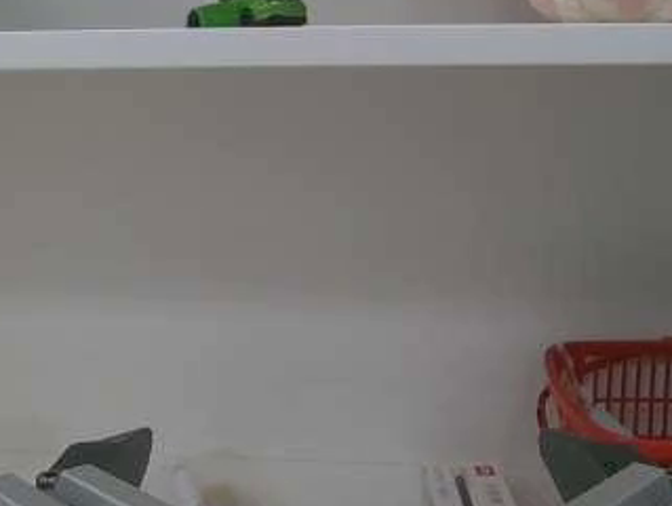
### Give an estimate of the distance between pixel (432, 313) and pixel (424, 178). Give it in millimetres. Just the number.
108

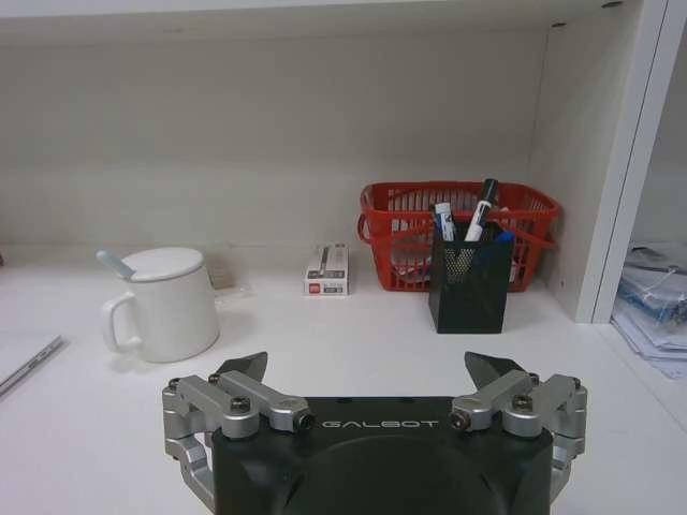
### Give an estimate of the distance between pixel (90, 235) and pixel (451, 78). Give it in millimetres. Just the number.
677

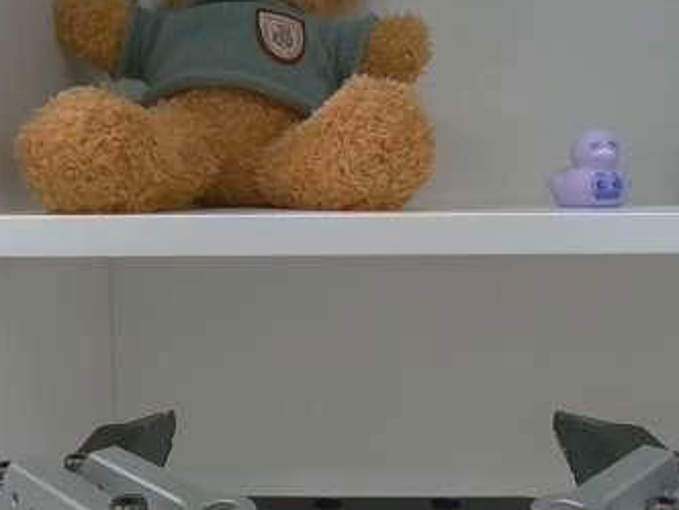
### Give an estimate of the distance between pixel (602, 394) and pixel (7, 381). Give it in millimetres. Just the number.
419

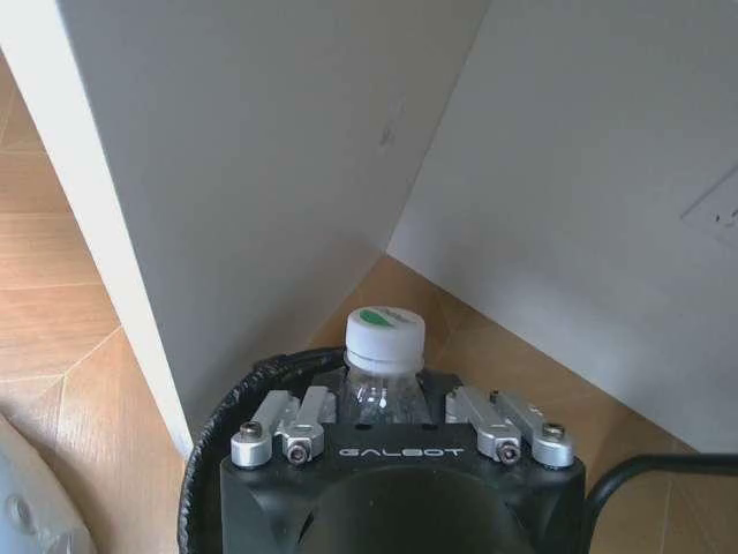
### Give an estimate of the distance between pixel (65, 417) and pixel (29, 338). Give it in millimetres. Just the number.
138

